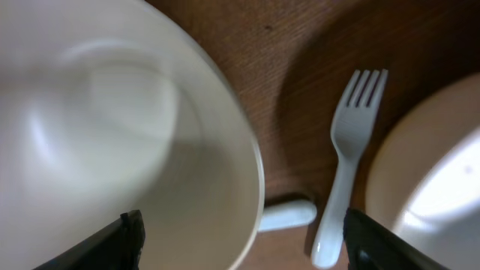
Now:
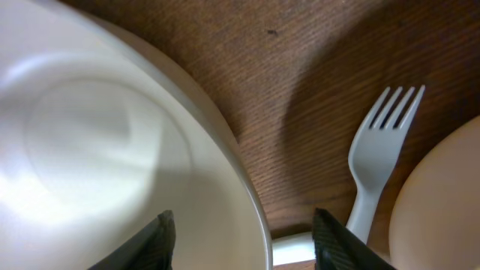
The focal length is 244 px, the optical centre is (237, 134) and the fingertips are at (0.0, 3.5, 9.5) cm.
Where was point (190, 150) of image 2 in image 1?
[201, 125]
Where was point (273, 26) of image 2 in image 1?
[269, 23]
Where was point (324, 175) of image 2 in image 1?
[312, 149]
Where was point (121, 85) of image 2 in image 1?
[150, 67]
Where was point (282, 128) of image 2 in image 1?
[276, 107]
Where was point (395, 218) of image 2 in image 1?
[371, 182]
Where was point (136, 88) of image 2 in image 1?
[162, 70]
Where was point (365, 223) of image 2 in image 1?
[346, 189]
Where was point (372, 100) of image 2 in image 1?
[346, 82]
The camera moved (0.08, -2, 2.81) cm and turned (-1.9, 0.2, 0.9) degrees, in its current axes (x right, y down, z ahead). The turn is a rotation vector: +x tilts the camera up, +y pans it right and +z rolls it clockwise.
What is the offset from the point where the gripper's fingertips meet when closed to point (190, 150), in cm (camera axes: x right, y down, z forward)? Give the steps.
Same point in image 1: (201, 125)
Lens distortion: small
Without the rotation = (201, 125) rotated by (1.9, -0.2, -0.9) degrees = (200, 117)
Disparity in y = 117 - 150 = -33 px
Pixels from centre = 117 - 134 = -17 px
Depth = (focal length · move down - pixels from centre · move ahead) / disparity = (244 · (-2) - (-17) · 2.81) / (-33) = (-488 - (-47.77)) / (-33) = -440.23 / (-33) = 13.3 cm
Right of the camera = (x - centre x) · depth / focal length = (190 - 237) · 13.3 / 244 = -2.6 cm
Down from the camera = (y - centre y) · depth / focal length = (150 - 134) · 13.3 / 244 = 0.9 cm
From the fingertips = (right, down, depth) - fingertips = (-2.6, 0.9, 13.3) - (0.0, 3.5, 9.5) = (-2.6, -2.6, 3.8) cm
Between the fingers? no
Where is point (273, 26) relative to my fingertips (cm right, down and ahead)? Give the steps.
Same point in image 1: (269, 23)
Lens distortion: small
Without the rotation = (269, 23) rotated by (1.9, -0.2, -0.9) degrees = (267, 13)
Disparity in y = 13 - 26 = -13 px
Pixels from centre = 13 - 134 = -121 px
Depth = (focal length · move down - pixels from centre · move ahead) / disparity = (244 · (-2) - (-121) · 2.81) / (-13) = (-488 - (-340.01)) / (-13) = -147.99 / (-13) = 11.4 cm
Right of the camera = (x - centre x) · depth / focal length = (273 - 237) · 11.4 / 244 = 1.7 cm
Down from the camera = (y - centre y) · depth / focal length = (26 - 134) · 11.4 / 244 = -5.0 cm
From the fingertips = (right, down, depth) - fingertips = (1.7, -5.0, 11.4) - (0.0, 3.5, 9.5) = (1.7, -8.5, 1.9) cm
Between the fingers? no
